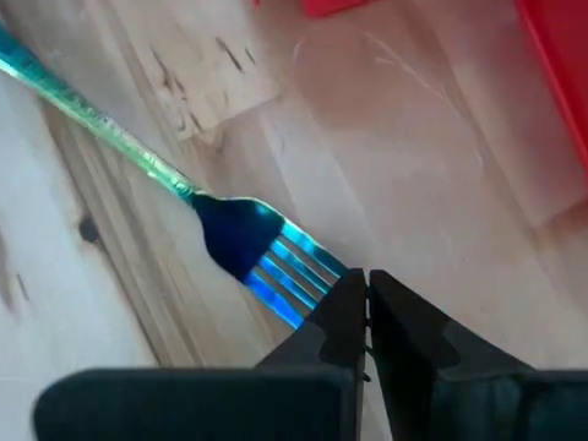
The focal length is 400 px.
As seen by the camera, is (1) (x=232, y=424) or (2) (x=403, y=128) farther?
(2) (x=403, y=128)

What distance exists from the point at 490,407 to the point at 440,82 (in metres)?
0.118

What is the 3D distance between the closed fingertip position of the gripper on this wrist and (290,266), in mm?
29

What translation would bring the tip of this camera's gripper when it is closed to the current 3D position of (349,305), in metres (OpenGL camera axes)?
(-0.010, 0.001, 0.028)

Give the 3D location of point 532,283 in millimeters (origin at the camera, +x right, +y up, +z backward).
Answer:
(79, -21, -124)

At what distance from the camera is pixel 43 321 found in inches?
5.14

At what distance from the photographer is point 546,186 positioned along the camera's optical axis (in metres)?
0.127

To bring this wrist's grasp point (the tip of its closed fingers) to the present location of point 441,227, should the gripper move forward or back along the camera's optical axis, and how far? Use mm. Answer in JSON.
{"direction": "forward", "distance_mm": 20}

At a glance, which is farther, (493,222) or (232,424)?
(493,222)

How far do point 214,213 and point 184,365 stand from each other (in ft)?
0.158

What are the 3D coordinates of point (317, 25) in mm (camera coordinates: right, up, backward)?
(9, 68, -138)

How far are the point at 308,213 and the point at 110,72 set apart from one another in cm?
8.2

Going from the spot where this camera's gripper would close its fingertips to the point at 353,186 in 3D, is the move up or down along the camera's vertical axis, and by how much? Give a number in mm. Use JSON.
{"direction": "up", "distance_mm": 29}

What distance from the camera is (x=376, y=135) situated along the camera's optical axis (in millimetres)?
133

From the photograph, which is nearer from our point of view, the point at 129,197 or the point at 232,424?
the point at 232,424

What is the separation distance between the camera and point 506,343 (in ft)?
0.400

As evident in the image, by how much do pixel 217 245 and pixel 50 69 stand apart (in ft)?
0.271

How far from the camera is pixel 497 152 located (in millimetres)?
129

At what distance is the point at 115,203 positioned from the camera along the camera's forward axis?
0.134m

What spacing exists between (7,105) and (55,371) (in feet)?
0.287

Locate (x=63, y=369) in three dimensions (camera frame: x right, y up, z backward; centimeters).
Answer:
(-7.0, -4.6, -12.8)

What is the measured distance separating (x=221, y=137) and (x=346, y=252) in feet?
0.185

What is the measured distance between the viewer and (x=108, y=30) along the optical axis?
0.142 metres

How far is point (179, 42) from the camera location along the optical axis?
0.140 m

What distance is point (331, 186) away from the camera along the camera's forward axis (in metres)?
0.131
